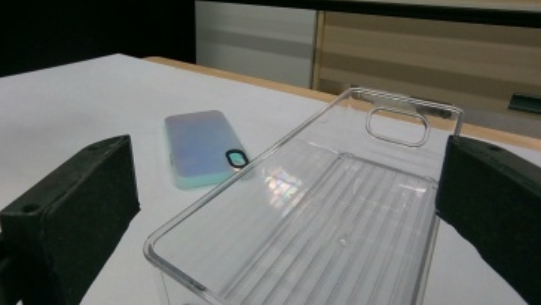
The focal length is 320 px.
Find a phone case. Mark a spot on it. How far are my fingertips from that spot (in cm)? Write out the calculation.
Where the fingertips would meet: at (281, 145), depth ≈ 11.2 cm
Phone case: at (207, 155), depth ≈ 31.8 cm
Forward = object depth - fingertip depth = 31.8 - 11.2 = 20.6 cm
Right of the fingertips ≈ -5.7 cm
Down from the fingertips ≈ 2.2 cm
Distance = √(forward² + right² + down²) = √(20.6² + (-5.7)² + 2.2²) = 21.5 cm
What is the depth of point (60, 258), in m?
0.06
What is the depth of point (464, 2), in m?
1.17
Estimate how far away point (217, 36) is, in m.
1.88
